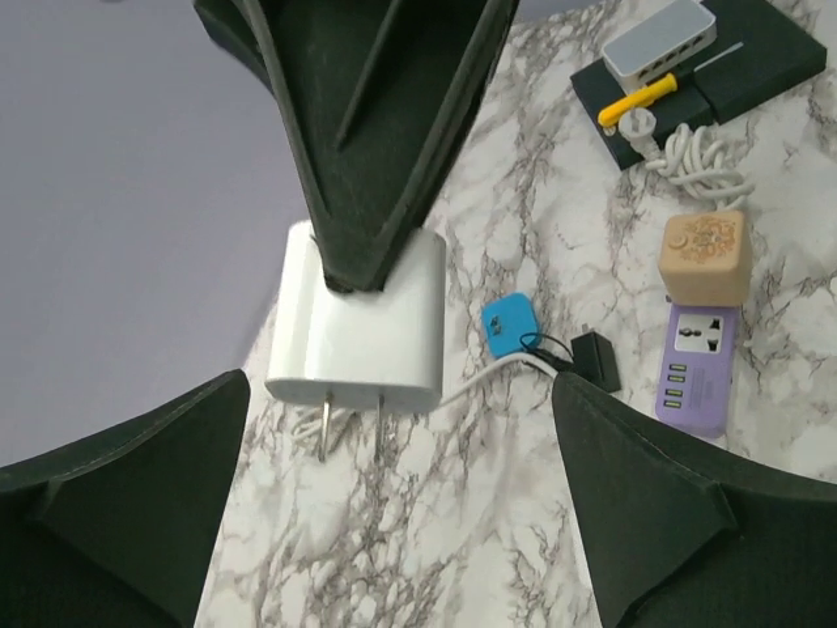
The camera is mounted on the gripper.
### Of the right or left border of the picture, which does the purple power strip sit nearer to? Answer in JSON.
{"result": "right"}

### Scanning this photo from top to bottom, which do you reach first, the purple power strip or the tan cube socket? Answer in JSON.
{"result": "the tan cube socket"}

### Plotting raw top-origin pixel (x, y) centers on a standard y-up chart, which point sits nearer the chart's top, the purple power strip or the tan cube socket? Answer in JSON.
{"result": "the purple power strip"}

### If the gripper is at the image centre, which way, left or right, must it move in the image to reach the tan cube socket? Answer in JSON.
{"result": "right"}

